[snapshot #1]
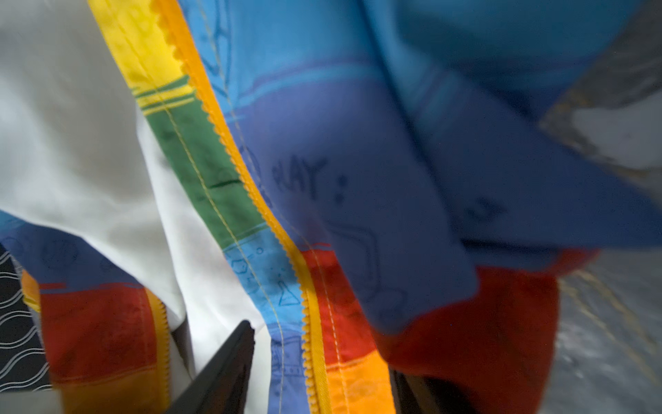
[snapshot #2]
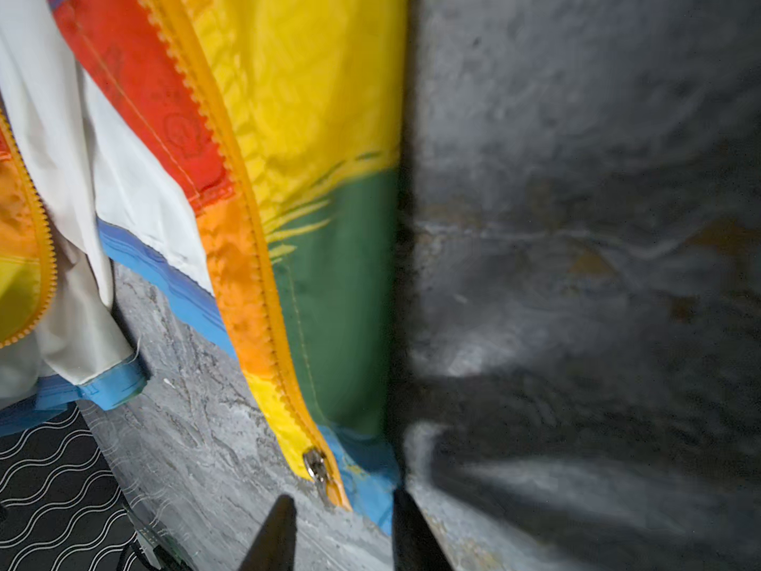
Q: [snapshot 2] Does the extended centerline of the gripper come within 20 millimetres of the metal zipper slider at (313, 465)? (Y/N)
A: Y
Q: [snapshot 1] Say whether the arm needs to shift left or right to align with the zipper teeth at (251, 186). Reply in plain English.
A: Compared with the jaws, the zipper teeth at (251, 186) is off to the left.
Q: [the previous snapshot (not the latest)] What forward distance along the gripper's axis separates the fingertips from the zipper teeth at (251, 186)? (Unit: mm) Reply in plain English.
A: The axial distance from the jaws to the zipper teeth at (251, 186) is 24 millimetres.
